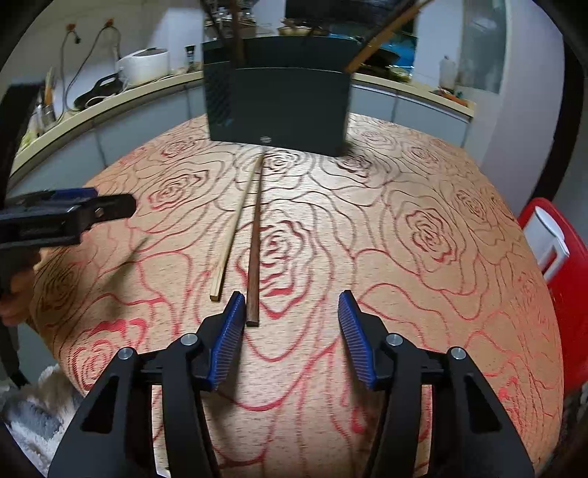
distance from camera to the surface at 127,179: 235 mm
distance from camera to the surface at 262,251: 159 mm
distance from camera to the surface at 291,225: 179 mm
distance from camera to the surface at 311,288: 139 mm
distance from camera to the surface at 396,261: 156 mm
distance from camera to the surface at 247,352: 108 mm
